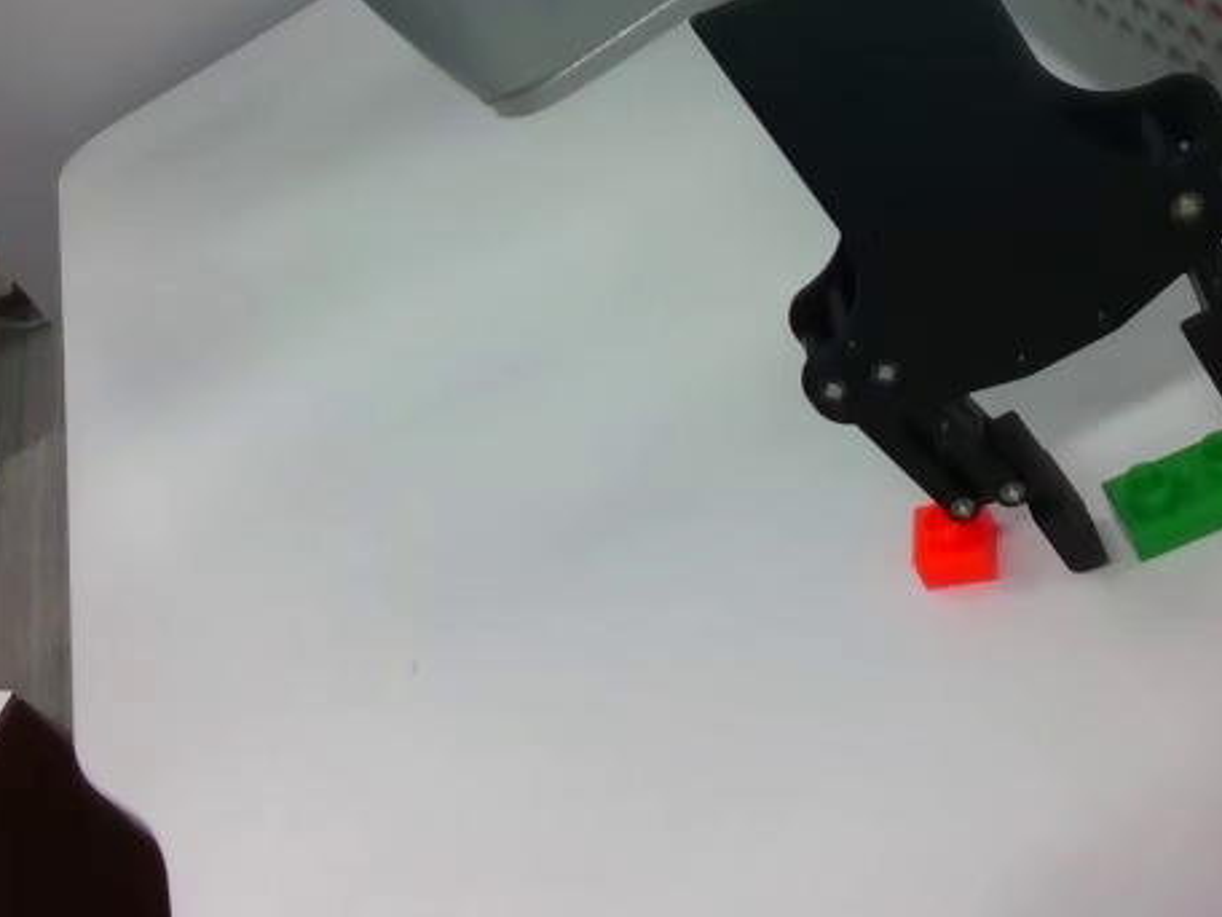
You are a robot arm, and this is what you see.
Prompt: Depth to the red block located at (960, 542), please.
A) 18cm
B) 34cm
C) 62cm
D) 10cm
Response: B)

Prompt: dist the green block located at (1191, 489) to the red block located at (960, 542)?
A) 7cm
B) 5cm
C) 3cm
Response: B)

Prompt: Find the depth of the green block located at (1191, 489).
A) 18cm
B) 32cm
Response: B)

